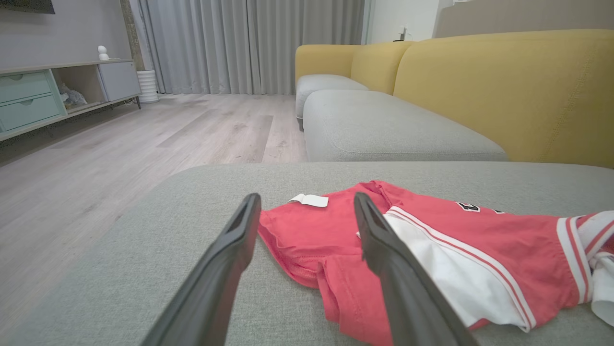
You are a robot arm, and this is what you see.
1. Distance of the surface at <260, 114> from the lens?
About 2.390 m.
2. From this vantage point, how far off is the surface at <467, 310>?
Estimated at 0.184 m.
3. I'd like the distance from the camera to the surface at <300, 55>.
2.788 m.
4. Which has the lower depth value, the surface at <46, 186> or the surface at <274, 263>?
Should be the surface at <274, 263>.
5. camera to the surface at <71, 277> distance pls
Its depth is about 0.240 m.
6. Give the depth of the surface at <122, 270> relative to the camera.
Depth: 0.237 m.
